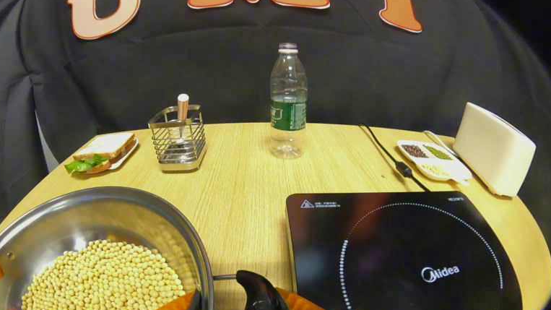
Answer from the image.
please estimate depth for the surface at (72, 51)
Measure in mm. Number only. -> 448
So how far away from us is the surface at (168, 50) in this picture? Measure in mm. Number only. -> 546
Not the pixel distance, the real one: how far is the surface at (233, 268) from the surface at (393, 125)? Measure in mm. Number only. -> 679
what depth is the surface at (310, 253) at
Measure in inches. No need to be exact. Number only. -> 7
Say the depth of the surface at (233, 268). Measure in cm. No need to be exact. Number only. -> 21
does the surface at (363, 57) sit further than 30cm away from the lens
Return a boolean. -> True
